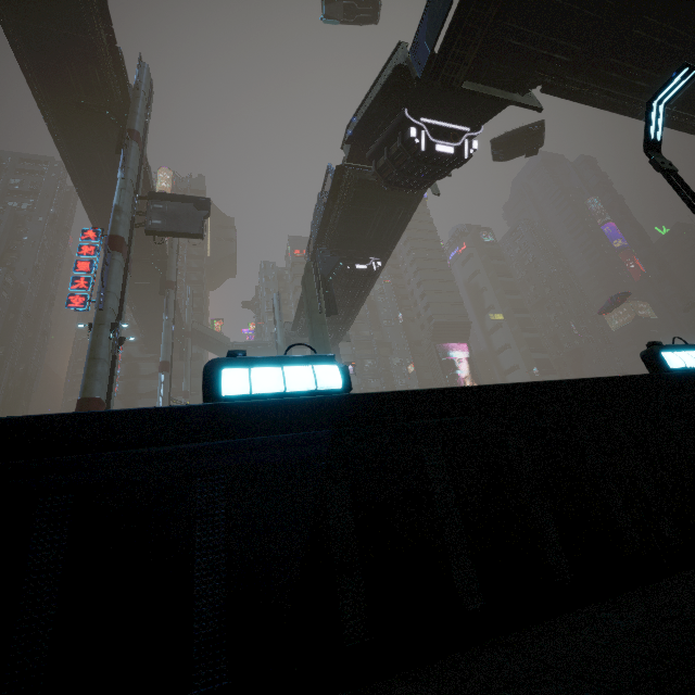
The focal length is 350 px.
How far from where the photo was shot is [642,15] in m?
11.5

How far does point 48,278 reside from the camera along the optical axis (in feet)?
214

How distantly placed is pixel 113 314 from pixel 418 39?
17018mm

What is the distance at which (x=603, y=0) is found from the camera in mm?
10953

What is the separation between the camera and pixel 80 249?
59.1ft

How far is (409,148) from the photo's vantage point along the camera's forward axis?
1443cm

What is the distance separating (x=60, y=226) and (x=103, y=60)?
65.5 m

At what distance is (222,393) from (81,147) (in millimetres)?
33975

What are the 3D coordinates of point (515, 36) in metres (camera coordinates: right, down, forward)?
(5.52, -10.23, 11.43)

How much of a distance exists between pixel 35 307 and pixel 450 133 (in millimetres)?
76681

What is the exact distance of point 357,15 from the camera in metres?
25.7

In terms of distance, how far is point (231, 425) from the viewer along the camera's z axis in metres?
2.85

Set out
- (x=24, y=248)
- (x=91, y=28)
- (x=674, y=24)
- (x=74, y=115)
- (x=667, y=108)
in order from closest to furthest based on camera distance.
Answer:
(x=674, y=24)
(x=667, y=108)
(x=91, y=28)
(x=74, y=115)
(x=24, y=248)

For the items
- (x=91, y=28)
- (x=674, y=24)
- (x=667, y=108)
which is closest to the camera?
(x=674, y=24)

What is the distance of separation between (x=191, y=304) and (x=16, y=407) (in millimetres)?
32817

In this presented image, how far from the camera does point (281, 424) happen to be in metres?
2.97

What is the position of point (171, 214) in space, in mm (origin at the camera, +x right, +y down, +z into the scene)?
(-10989, -8284, 21641)

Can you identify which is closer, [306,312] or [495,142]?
[306,312]

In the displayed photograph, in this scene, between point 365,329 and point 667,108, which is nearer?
point 667,108

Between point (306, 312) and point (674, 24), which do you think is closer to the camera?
point (674, 24)

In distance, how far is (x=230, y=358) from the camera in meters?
3.12

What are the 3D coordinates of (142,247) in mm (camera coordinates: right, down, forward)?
(-21133, -10370, 35875)

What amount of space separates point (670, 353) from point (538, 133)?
2430 cm
